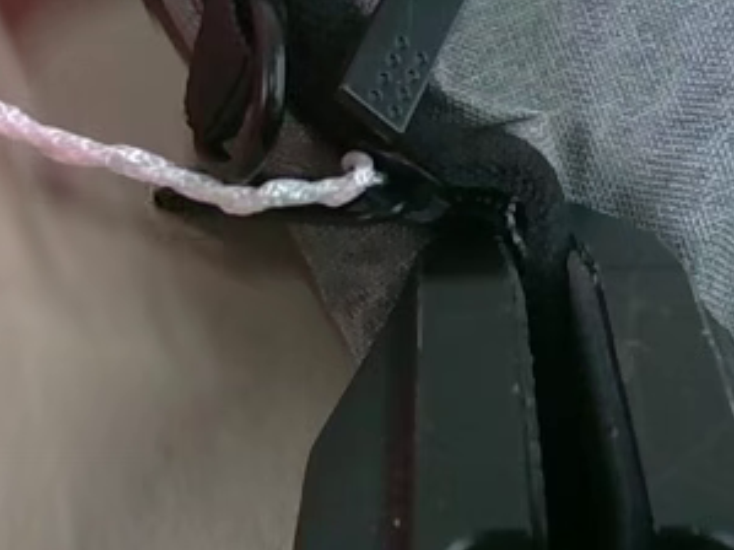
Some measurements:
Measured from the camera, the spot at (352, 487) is 2.5 in away.
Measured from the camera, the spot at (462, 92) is 3.7 in away.
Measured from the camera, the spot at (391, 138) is 3.3 in away.
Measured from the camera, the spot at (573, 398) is 2.7 in away.
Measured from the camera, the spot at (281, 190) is 3.6 in away.
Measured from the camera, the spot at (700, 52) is 3.9 in away.
